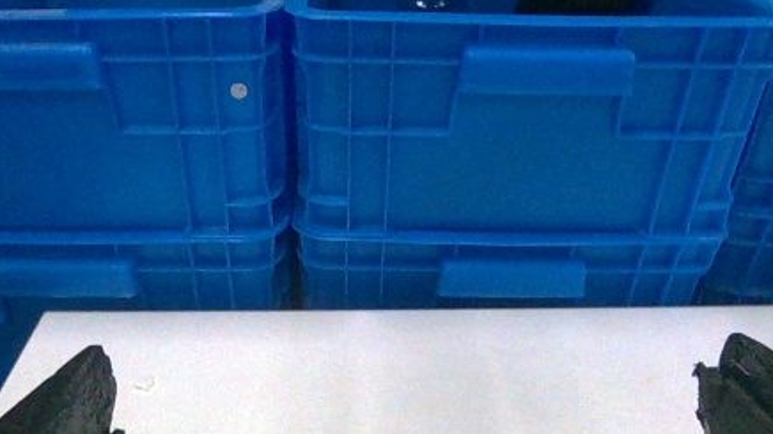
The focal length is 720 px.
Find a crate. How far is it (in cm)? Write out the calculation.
Position in the image: (488, 119)
Opposite edges: (298, 71), (771, 73)
Size in the image = √((771 - 298)² + (73 - 71)²) = 473 px
Physical size ≈ 29.3 cm
Distance = focal length × physical size / size in the image = 720 × 29.3 / 473 = 44.6 cm
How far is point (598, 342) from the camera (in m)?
0.480
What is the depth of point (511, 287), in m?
0.505
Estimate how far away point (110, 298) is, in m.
0.518
